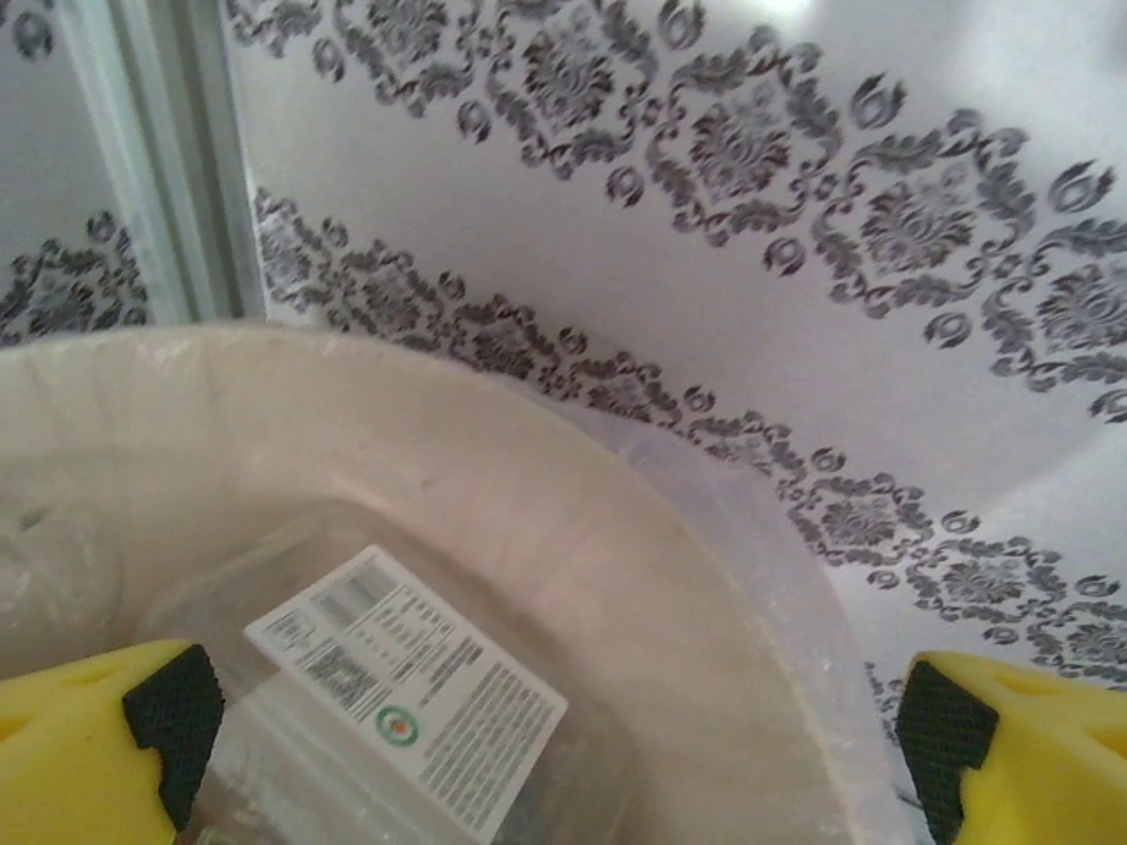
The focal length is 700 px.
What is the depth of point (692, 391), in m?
0.297
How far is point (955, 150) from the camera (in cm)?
19.5
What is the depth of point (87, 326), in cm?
30.9
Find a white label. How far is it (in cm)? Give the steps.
Pixel: (428, 690)
Opposite edges: (313, 585), (527, 776)
Span in pixels = √((527 - 313)² + (776 - 585)²) = 287 px
Physical span ≈ 8.5 cm
Depth = focal length × physical span / span in pixels = 700 × 8.5 / 287 = 20.7 cm
